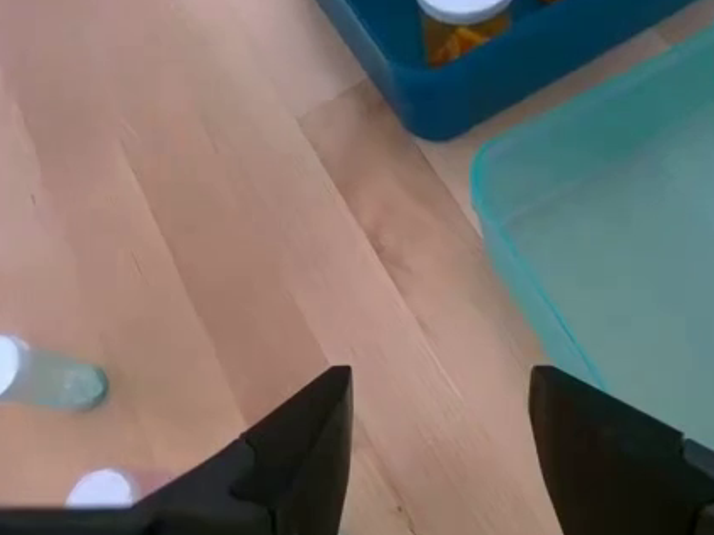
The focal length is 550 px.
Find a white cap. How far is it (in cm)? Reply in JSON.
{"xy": [107, 490], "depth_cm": 18.6}
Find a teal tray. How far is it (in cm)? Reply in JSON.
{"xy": [701, 205], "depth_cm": 25.1}
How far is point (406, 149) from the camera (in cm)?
27.9
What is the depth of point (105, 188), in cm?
29.6
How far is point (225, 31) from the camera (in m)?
0.317
